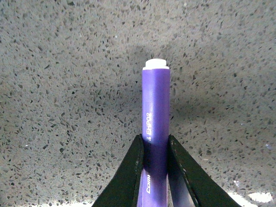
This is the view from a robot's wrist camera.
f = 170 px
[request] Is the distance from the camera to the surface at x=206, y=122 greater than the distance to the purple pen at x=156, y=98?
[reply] yes
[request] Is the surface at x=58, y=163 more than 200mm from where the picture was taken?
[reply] no
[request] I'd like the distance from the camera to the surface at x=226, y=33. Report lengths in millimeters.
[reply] 108
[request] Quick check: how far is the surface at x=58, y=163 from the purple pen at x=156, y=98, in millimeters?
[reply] 78
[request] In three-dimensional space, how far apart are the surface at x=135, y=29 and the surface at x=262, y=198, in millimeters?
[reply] 138
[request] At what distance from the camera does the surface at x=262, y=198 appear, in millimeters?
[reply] 113
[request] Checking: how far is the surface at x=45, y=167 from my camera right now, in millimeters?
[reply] 113
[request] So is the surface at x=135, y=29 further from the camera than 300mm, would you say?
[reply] no
